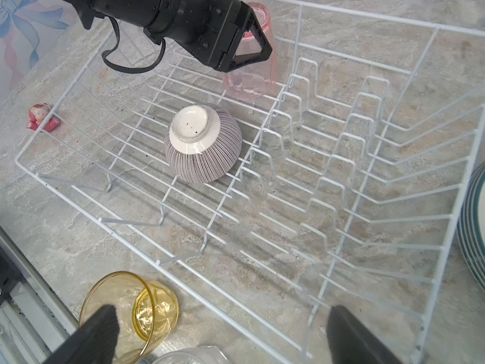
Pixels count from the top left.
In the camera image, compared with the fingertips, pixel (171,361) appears lower.
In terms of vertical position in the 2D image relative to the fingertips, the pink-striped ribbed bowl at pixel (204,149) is further up.
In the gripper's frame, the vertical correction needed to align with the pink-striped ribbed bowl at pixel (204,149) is 3.4 centimetres down.
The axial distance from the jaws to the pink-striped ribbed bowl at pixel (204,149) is 23.8 centimetres.
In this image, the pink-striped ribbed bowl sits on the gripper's left.
